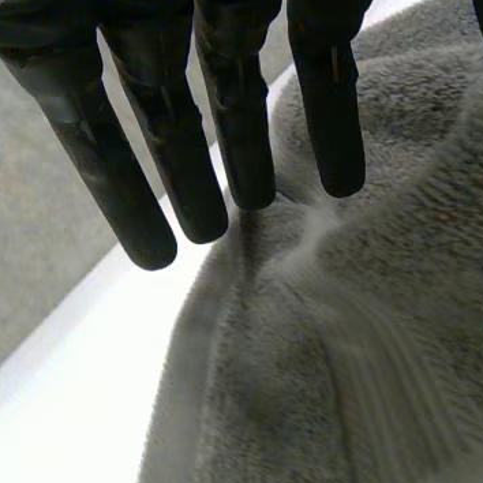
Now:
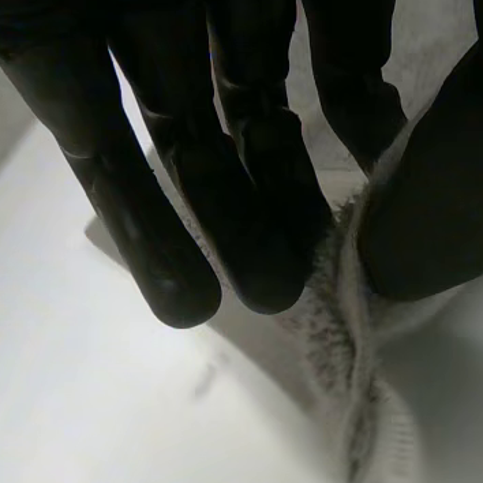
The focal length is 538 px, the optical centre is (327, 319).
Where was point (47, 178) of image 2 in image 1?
[68, 344]
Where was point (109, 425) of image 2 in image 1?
out of view
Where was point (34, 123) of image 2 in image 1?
[83, 280]
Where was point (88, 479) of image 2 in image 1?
out of view
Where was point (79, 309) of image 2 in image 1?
out of view
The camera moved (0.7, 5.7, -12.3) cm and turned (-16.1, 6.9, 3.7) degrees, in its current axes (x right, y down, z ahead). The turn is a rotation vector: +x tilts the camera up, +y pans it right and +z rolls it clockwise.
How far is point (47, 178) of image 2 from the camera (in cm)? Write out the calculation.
Match in image 1: (68, 344)
Lens distortion: small
With the camera's turn undone = (68, 344) rotated by (16.1, -6.9, -3.7) degrees = (-28, 208)
Shift in x = -28 - 47 = -75 px
Pixels from centre = -28 - 327 = -355 px
Depth = (focal length * move right - pixels from centre * move ahead) / shift = (538 * 0.7 - (-355) * (-12.3)) / (-75) = (376.6 - 4366.5) / (-75) = -3989.9 / (-75) = 53.2 cm
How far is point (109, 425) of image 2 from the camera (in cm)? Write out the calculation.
Match in image 1: out of view, so can't triangulate
Estimated depth: about 32.5 cm
